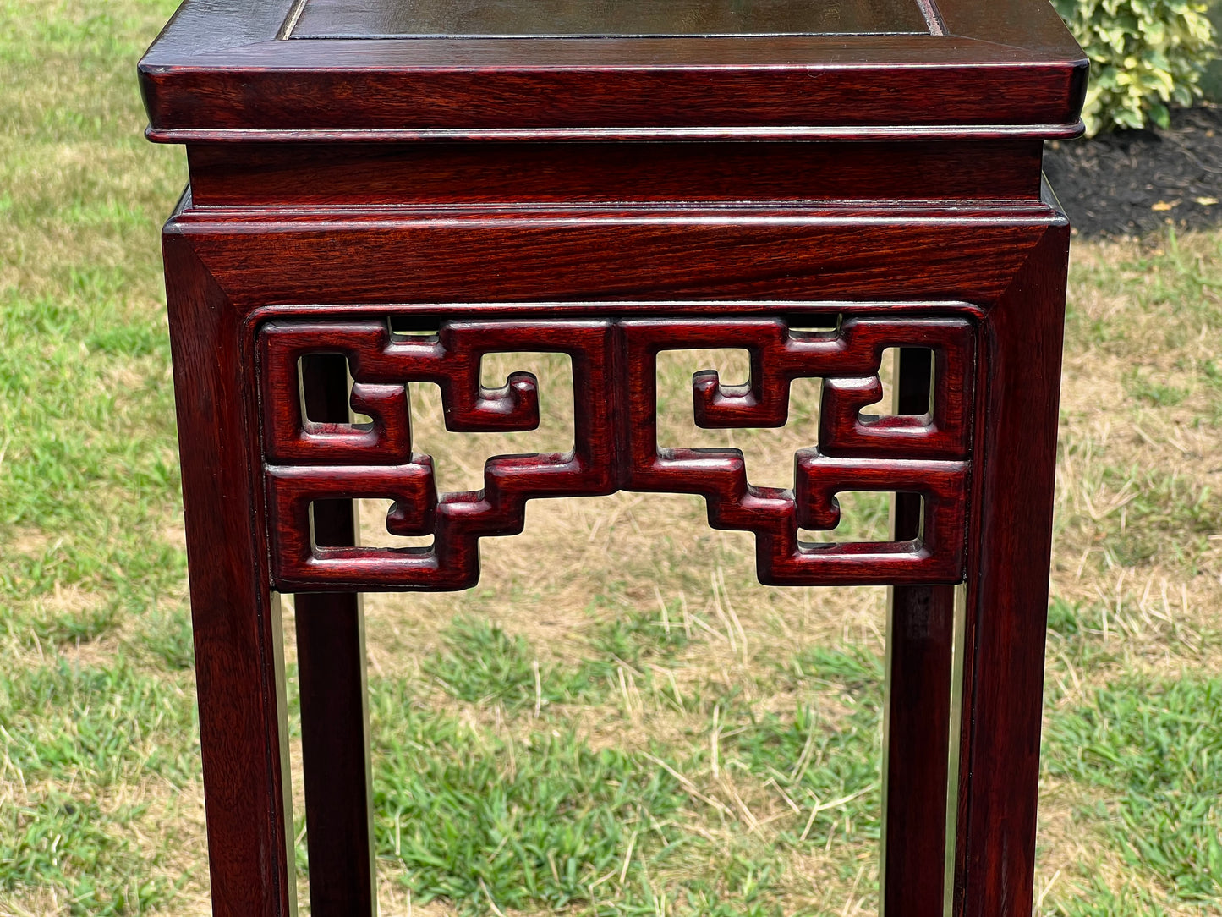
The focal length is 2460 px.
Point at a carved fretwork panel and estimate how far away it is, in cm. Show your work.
Location: (616, 444)
Edges: (264, 444), (968, 439)
Span in pixels = sqrt((968 - 264)^2 + (444 - 439)^2) = 704 px
Physical span: about 22.8 cm
Distance = focal length * physical span / span in pixels = 2460 * 22.8 / 704 = 79.7 cm
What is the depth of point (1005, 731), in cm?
80.9
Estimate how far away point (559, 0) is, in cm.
82.7
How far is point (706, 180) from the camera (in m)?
0.766
